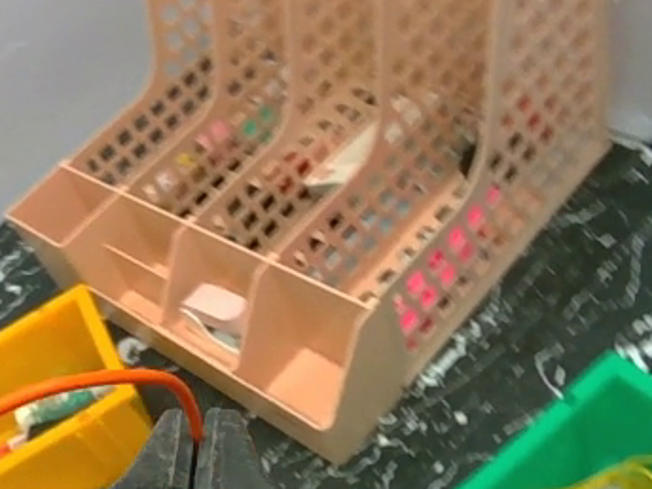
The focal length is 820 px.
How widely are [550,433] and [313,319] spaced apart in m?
0.179

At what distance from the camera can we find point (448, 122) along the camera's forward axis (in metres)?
0.618

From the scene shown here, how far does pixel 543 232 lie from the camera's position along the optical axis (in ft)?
1.954

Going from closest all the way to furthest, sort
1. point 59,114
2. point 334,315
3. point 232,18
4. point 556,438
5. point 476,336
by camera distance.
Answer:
point 556,438, point 334,315, point 476,336, point 232,18, point 59,114

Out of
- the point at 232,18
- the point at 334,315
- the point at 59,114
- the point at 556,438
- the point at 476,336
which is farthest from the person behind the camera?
the point at 59,114

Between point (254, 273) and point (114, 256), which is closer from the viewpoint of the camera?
point (254, 273)

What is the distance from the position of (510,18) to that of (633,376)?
0.208 meters

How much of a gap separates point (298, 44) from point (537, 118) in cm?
17.0

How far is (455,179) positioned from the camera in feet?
2.109

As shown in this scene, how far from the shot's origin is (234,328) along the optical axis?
527 mm

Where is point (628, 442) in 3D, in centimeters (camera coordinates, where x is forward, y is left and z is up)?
(41.8, -15.0, -10.0)

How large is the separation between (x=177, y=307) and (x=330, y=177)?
0.152 m

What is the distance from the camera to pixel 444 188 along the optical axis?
2.094ft

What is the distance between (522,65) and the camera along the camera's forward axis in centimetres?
50.5

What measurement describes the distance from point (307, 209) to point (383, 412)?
0.197 metres

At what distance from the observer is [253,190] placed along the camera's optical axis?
2.117 ft

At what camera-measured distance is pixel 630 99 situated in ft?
2.087

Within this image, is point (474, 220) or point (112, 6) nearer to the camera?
point (474, 220)

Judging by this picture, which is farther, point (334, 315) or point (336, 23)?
point (336, 23)

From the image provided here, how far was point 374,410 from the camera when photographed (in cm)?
50.6

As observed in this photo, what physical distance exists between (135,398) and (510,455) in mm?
229

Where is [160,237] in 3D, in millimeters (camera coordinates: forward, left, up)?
(608, 125, 4)

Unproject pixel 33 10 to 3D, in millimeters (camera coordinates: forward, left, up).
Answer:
(782, 280, 222)
